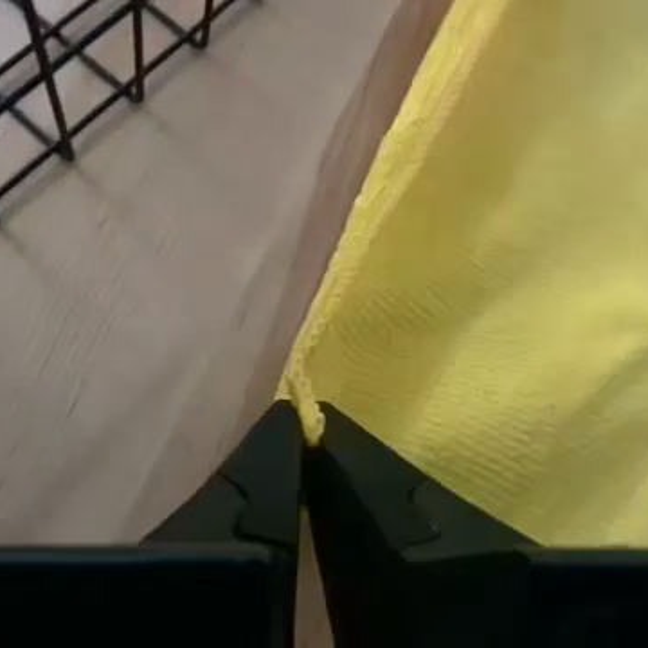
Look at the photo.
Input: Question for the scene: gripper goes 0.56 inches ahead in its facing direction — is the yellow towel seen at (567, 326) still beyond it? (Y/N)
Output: Y.
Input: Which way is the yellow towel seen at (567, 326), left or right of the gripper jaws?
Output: right
